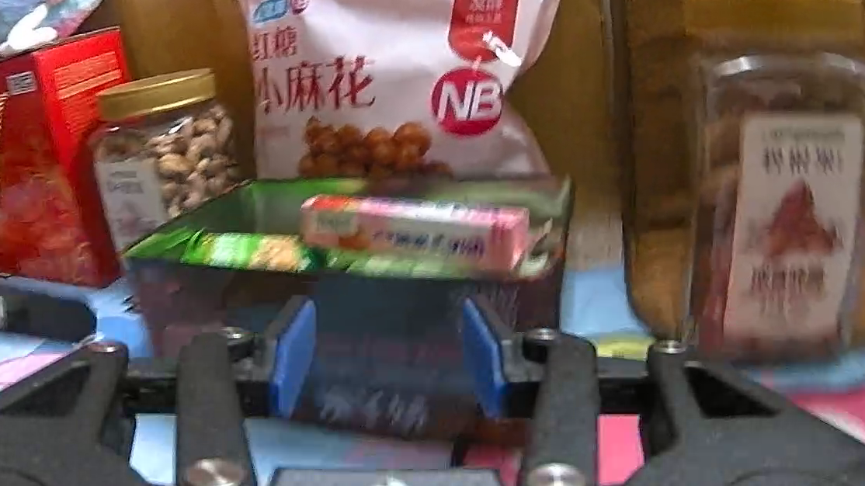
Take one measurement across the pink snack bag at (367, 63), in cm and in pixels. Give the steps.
Physical span ≈ 19.9 cm
Edges: (254, 79), (546, 38)
Apparent span = √((546 - 254)² + (79 - 38)²) = 295 px
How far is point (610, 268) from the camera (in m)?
0.364
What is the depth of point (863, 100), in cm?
17.6
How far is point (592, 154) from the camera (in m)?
0.382
